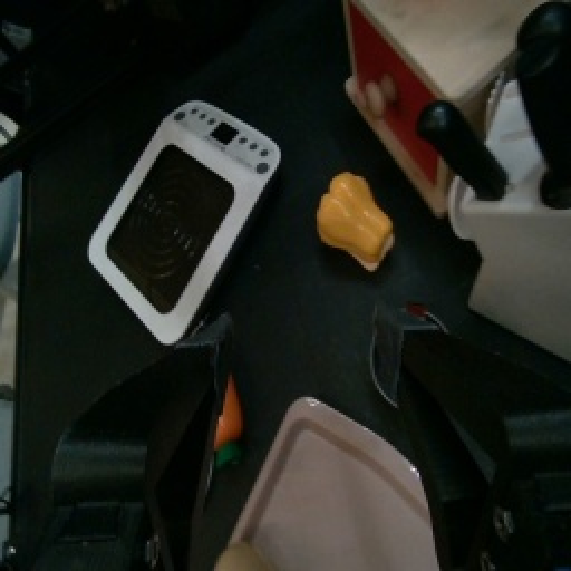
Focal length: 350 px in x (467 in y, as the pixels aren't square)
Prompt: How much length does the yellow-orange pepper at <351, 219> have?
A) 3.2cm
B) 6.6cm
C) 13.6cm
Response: B

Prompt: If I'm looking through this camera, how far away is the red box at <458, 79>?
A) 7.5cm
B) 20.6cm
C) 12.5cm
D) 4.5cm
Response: B

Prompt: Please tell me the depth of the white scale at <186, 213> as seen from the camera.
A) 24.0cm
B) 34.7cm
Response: B

